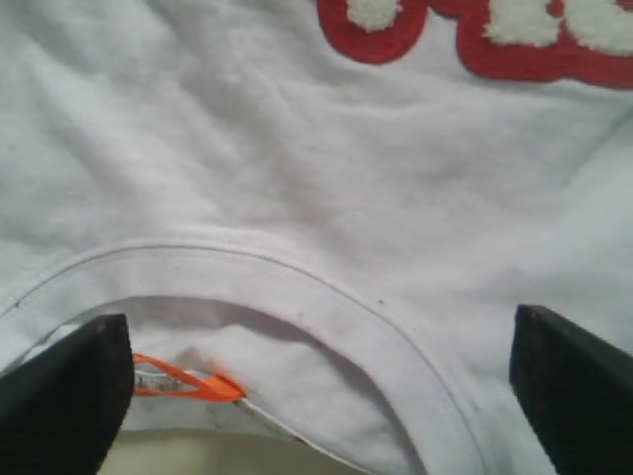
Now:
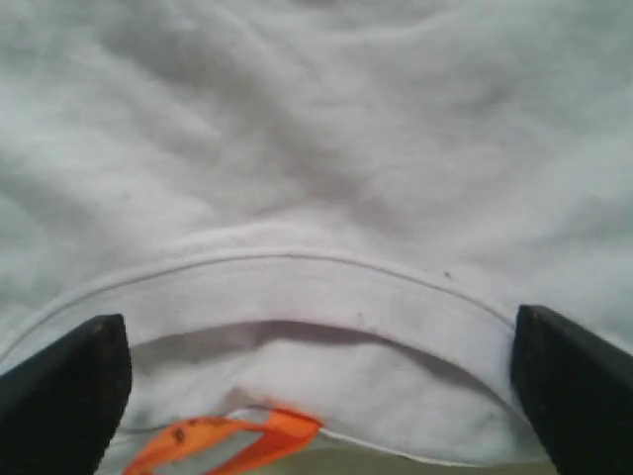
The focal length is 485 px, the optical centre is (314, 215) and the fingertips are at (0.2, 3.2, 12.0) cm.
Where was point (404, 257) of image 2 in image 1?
[351, 281]
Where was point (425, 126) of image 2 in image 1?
[390, 183]
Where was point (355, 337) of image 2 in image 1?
[294, 336]
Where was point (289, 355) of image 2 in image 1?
[236, 335]
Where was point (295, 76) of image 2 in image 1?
[300, 128]
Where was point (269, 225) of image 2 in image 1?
[257, 232]
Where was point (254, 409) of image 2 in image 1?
[201, 372]
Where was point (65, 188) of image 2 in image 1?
[124, 172]
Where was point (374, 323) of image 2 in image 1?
[311, 324]
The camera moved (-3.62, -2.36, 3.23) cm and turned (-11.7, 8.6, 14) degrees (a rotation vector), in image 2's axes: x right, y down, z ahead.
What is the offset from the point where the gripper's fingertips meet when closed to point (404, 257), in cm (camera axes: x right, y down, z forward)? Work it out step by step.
In image 1: (351, 281)
Lens distortion: small
Corrected for the turn = (351, 281) rotated by (11.7, -8.6, -14) degrees = (281, 180)
Disparity in x = 281 - 404 = -123 px
Pixels from centre = 281 - 314 = -33 px
Depth = (focal length * move right - pixels from centre * move ahead) / disparity = (485 * (-3.62) - (-33) * 3.23) / (-123) = (-1755.7 - (-106.59)) / (-123) = -1649.11 / (-123) = 13.4 cm
Right of the camera = (x - centre x) * depth / focal length = (404 - 314) * 13.4 / 485 = 2.5 cm
Down from the camera = (y - centre y) * depth / focal length = (257 - 215) * 13.4 / 485 = 1.2 cm
From the fingertips = (right, down, depth) - fingertips = (2.5, 1.2, 13.4) - (0.2, 3.2, 12.0) = (2.3, -2.0, 1.4) cm
Between the fingers? no
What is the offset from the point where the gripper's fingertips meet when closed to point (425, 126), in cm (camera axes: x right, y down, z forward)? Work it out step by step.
In image 1: (390, 183)
Lens distortion: small
Corrected for the turn = (390, 183) rotated by (11.7, -8.6, -14) degrees = (296, 73)
Disparity in x = 296 - 425 = -129 px
Pixels from centre = 296 - 314 = -18 px
Depth = (focal length * move right - pixels from centre * move ahead) / disparity = (485 * (-3.62) - (-18) * 3.23) / (-129) = (-1755.7 - (-58.14)) / (-129) = -1697.56 / (-129) = 13.2 cm
Right of the camera = (x - centre x) * depth / focal length = (425 - 314) * 13.2 / 485 = 3.0 cm
Down from the camera = (y - centre y) * depth / focal length = (126 - 215) * 13.2 / 485 = -2.4 cm
From the fingertips = (right, down, depth) - fingertips = (3.0, -2.4, 13.2) - (0.2, 3.2, 12.0) = (2.8, -5.6, 1.2) cm
Between the fingers? no
